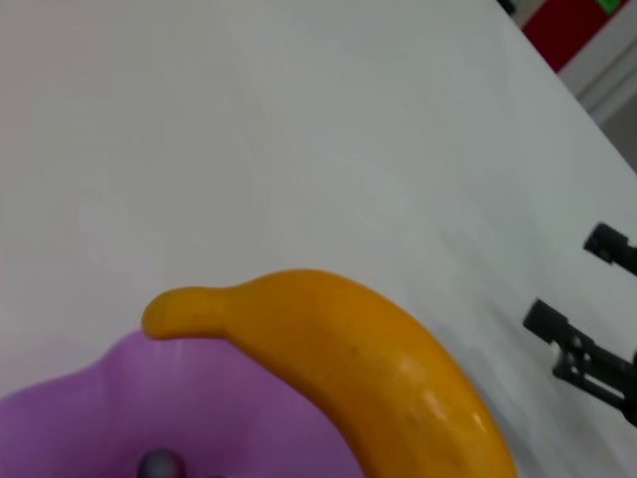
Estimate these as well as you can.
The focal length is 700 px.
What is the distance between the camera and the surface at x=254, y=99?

It's roughly 50.0 centimetres from the lens.

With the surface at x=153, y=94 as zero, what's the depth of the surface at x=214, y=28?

The surface at x=214, y=28 sits 7.6 centimetres further back.

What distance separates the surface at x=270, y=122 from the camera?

Estimated at 49.3 centimetres.

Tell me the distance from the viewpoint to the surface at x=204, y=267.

38.8 centimetres, roughly.

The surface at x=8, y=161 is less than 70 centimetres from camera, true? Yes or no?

Yes.

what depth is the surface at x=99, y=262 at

Estimated at 35.7 centimetres.

